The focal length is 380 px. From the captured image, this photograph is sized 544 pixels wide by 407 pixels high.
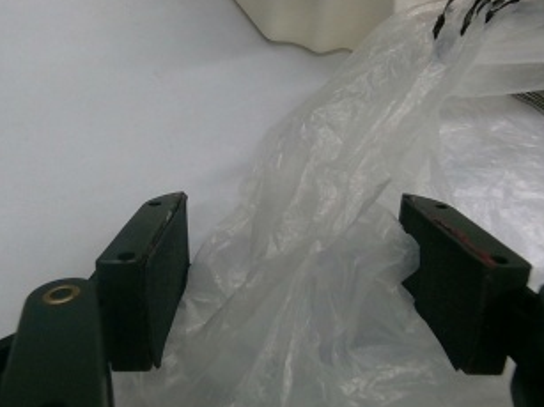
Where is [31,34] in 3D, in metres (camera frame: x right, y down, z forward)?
(-0.100, -0.071, 0.153)

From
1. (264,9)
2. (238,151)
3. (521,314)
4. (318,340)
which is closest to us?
(521,314)

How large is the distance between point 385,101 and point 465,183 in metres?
0.038

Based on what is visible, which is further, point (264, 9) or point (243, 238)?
point (264, 9)

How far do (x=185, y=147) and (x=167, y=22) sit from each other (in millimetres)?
72

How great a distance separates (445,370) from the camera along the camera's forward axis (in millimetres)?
83

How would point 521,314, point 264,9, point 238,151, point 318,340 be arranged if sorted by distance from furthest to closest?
point 264,9 > point 238,151 > point 318,340 > point 521,314

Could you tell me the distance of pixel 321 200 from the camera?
0.346 feet

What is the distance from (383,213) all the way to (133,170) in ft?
0.256

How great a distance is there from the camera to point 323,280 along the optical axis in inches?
3.63

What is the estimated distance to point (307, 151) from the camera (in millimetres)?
121

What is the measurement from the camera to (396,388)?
0.081 meters

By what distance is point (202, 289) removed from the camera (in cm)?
9.0

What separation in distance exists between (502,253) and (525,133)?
0.084 m

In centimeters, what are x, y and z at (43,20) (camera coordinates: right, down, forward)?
(-9.8, -7.9, 15.8)

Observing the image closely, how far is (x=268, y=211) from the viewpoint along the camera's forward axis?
102mm

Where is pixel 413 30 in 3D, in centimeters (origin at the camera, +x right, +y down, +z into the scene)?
(4.3, -5.3, 11.9)

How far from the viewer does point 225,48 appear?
159mm

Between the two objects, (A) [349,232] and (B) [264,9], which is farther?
(B) [264,9]

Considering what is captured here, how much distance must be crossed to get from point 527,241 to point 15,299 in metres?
0.136

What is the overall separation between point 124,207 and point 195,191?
2.2 cm

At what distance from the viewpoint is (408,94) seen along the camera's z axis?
130 millimetres
